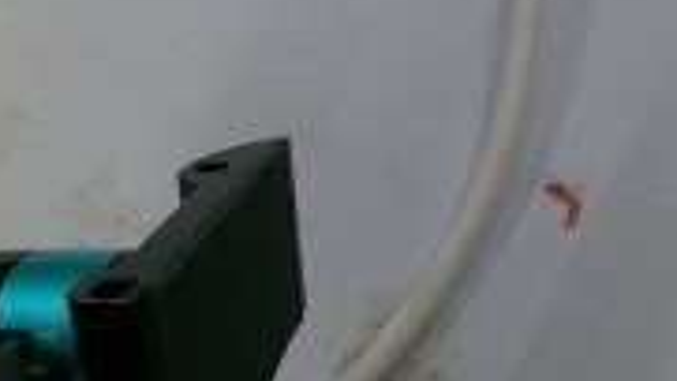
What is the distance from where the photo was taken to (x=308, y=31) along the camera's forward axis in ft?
0.641

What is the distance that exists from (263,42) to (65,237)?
0.064 m

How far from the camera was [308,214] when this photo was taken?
19.1cm

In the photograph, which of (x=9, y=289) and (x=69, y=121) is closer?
(x=9, y=289)

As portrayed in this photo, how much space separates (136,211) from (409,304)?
6.7 centimetres

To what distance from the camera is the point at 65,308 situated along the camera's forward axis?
8.4cm

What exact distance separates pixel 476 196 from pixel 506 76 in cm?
2.8

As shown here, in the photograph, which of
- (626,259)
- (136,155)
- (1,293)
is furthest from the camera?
(136,155)

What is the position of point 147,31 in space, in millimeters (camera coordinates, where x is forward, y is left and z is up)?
(205, 43, 38)

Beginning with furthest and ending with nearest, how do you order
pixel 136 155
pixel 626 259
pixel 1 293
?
pixel 136 155
pixel 626 259
pixel 1 293

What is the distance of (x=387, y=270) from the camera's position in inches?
7.28

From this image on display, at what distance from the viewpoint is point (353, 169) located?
0.189m

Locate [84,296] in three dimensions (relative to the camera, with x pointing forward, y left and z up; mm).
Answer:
(77, 21, -9)

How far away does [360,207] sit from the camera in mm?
188

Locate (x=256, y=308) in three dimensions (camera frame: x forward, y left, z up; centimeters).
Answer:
(9.7, 0.9, -1.3)

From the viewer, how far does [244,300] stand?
94mm

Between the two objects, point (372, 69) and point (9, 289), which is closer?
point (9, 289)

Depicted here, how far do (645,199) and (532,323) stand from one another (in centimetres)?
3.7

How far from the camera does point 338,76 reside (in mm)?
192

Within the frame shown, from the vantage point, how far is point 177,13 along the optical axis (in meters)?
0.203

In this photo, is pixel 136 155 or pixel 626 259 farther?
pixel 136 155

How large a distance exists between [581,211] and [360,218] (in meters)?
0.050

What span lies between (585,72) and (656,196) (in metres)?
0.033
